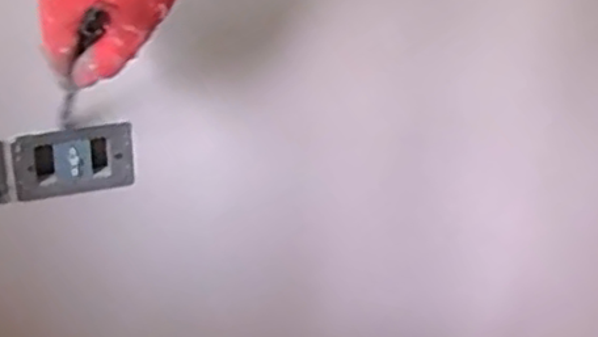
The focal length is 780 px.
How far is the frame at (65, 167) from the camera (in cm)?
75.7
